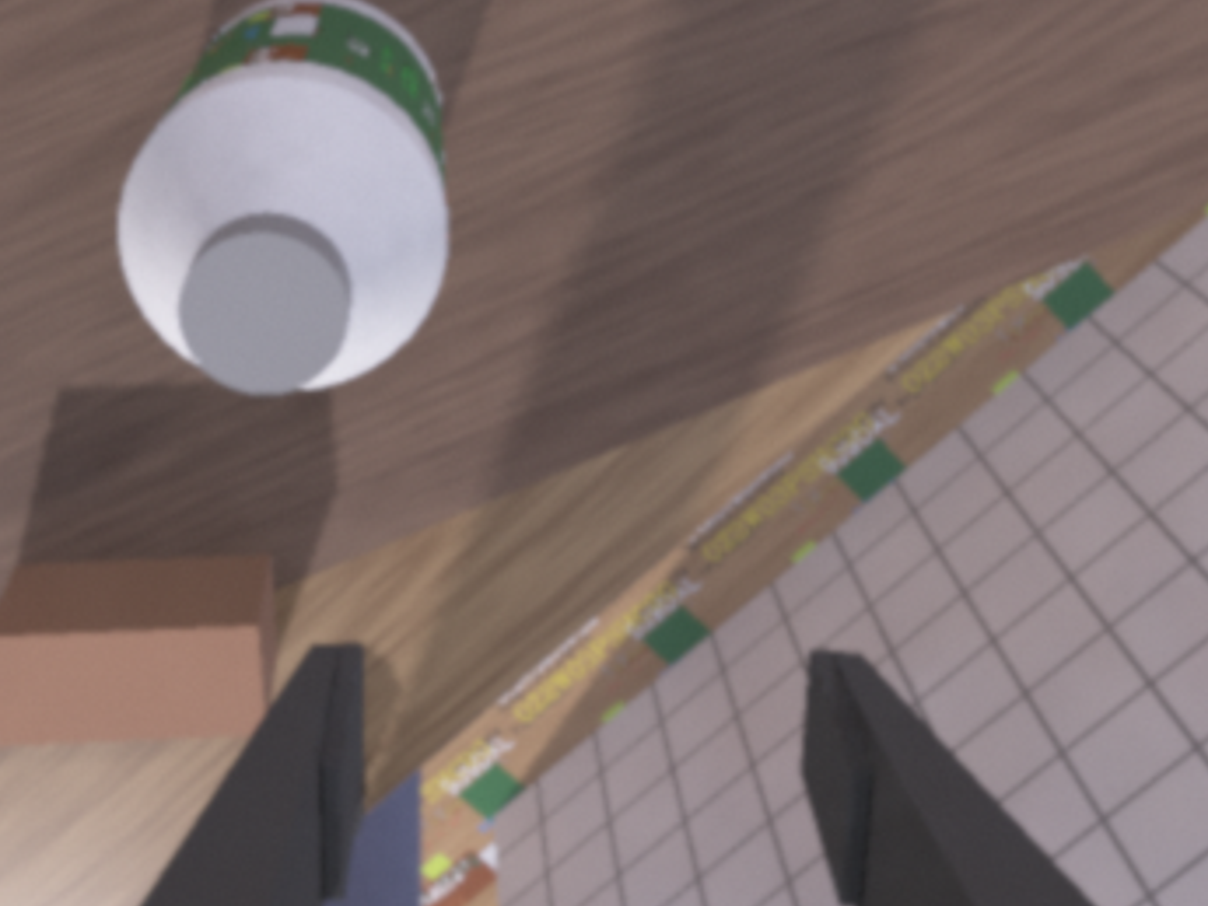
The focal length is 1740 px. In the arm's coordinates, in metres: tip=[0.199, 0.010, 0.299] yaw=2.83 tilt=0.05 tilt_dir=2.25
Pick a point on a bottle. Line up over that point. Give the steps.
Bottle: at (292, 197)
Going straight down, the gripper lands at: (489, 123)
Offset right in the picture ≈ -0.041 m
Offset up in the picture ≈ 0.016 m (measured parallel to the ground, though from here the point appears below the landing spot)
Picture right, in the arm's axes = (cos(yaw), sin(yaw)) = (cos(2.83), sin(2.83)) = (-0.952, 0.307)
Picture up, in the arm's axes = (-sin(yaw), cos(yaw)) = (-0.307, -0.952)
Move = offset right · picture right + offset up · picture up = -0.041 · (-0.952, 0.307) + 0.016 · (-0.307, -0.952) = (0.034, -0.028) m
Goal = tip + move = (0.199, 0.010) + (0.034, -0.028) = (0.233, -0.018) m
Length of the move = √(0.034² + (-0.028)²) = 0.044 m
Lined up to begin with (within 0.02 m)? 0.044 ≥ 0.02, so no
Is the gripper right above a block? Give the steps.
Block: at (131, 648)
Going straight down, the gripper lands at: (489, 123)
Offset right in the picture ≈ -0.093 m
Offset up in the picture ≈ -0.131 m
Picture right, in the arm's axes = (cos(yaw), sin(yaw)) = (cos(2.83), sin(2.83)) = (-0.952, 0.307)
Picture up, in the arm's axes = (-sin(yaw), cos(yaw)) = (-0.307, -0.952)
Move = offset right · picture right + offset up · picture up = -0.093 · (-0.952, 0.307) + (-0.131) · (-0.307, -0.952) = (0.129, 0.096) m
Goal = tip + move = (0.199, 0.010) + (0.129, 0.096) = (0.328, 0.106) m
Length of the move = √(0.129² + 0.096²) = 0.161 m
Lined up (within 0.02 m)? 0.161 ≥ 0.02, so no
